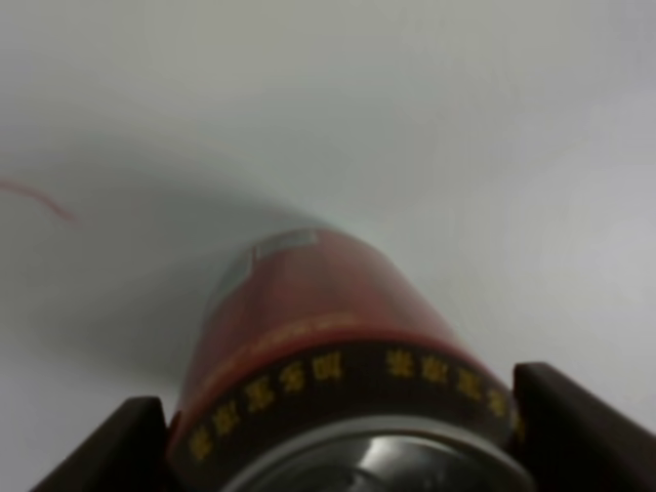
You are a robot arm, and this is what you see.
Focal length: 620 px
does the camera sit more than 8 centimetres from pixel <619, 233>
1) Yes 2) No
1
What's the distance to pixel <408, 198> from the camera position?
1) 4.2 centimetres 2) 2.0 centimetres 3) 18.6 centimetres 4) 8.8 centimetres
3
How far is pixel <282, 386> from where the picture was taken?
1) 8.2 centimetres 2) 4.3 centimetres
1
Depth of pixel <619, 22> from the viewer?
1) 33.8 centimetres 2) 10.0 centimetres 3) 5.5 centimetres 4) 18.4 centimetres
4
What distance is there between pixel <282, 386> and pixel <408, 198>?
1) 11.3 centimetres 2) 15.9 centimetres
1
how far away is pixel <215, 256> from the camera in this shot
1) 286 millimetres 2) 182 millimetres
2
